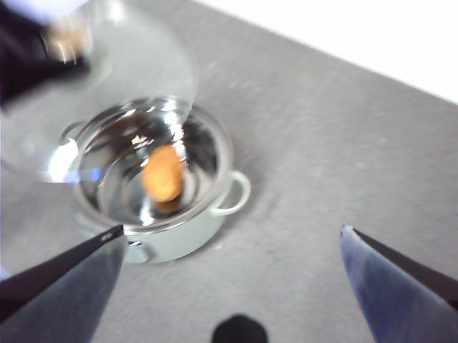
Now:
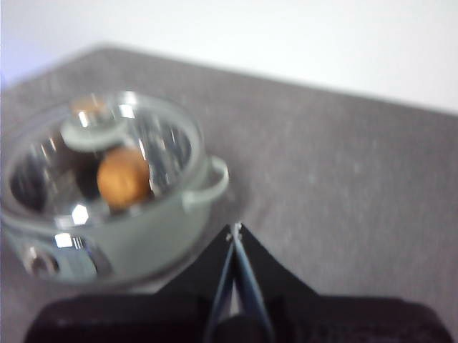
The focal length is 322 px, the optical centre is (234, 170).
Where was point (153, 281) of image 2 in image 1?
[183, 256]
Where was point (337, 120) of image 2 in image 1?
[353, 109]
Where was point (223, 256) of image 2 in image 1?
on the gripper
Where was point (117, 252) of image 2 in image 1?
[161, 246]
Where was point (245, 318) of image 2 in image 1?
on the gripper
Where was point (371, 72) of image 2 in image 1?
[397, 59]
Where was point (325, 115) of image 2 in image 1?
[343, 102]
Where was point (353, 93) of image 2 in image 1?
[376, 76]
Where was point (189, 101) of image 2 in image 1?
[216, 72]
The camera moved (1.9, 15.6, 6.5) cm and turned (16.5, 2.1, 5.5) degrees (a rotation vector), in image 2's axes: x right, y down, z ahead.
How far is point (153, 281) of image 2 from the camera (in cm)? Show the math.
Match in image 1: (183, 256)
Lens distortion: small
With the camera's turn undone = (183, 256) rotated by (-16.5, -2.1, -5.5) degrees = (178, 374)
Shift in y = 374 - 281 = 93 px
Pixels from centre = 374 - 170 = 204 px
Depth = (focal length * move down - pixels from centre * move ahead) / shift = (322 * 15.6 - 204 * 6.5) / 93 = (5023.2 - 1326) / 93 = 3697.2 / 93 = 39.8 cm
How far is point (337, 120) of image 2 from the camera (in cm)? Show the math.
Match in image 1: (353, 109)
Lens distortion: small
With the camera's turn undone = (353, 109) rotated by (-16.5, -2.1, -5.5) degrees = (336, 192)
Shift in y = 192 - 120 = 72 px
Pixels from centre = 192 - 170 = 22 px
Depth = (focal length * move down - pixels from centre * move ahead) / shift = (322 * 15.6 - 22 * 6.5) / 72 = (5023.2 - 143) / 72 = 4880.2 / 72 = 67.8 cm
